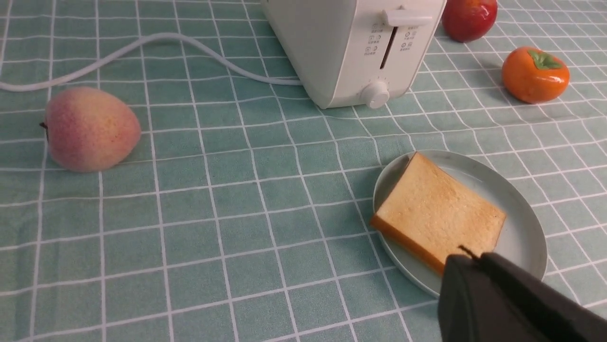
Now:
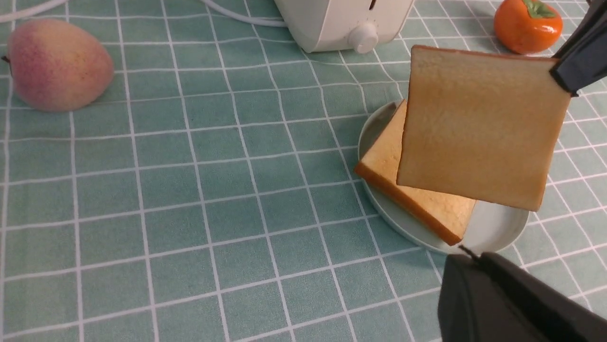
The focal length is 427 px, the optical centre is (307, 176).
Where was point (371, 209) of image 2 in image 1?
[388, 261]
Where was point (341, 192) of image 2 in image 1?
[358, 244]
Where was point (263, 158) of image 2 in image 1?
[281, 212]
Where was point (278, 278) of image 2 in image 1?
[296, 333]
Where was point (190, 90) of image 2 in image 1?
[212, 148]
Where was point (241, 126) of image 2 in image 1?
[259, 181]
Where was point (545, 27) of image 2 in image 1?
[552, 78]
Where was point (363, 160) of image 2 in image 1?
[378, 213]
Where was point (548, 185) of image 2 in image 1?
[566, 233]
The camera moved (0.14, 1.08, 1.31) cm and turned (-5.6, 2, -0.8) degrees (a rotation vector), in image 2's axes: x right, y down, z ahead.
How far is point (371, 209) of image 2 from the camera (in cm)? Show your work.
In image 1: (388, 261)
Lens distortion: small
Without the rotation = (388, 261) rotated by (5.6, -2, 0.8) degrees = (371, 219)
Shift in y = 219 - 209 = 10 px
Pixels from centre = 219 - 176 = 43 px
Depth = (focal length * move down - pixels from centre * move ahead) / shift = (427 * 1.08 - 43 * 1.31) / 10 = (461.16 - 56.33) / 10 = 404.83 / 10 = 40.5 cm
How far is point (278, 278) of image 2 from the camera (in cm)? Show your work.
In image 1: (296, 333)
Lens distortion: small
Without the rotation = (296, 333) rotated by (5.6, -2, 0.8) degrees = (280, 287)
Shift in y = 287 - 278 = 9 px, too small to triangulate
Estimated depth: about 35.2 cm
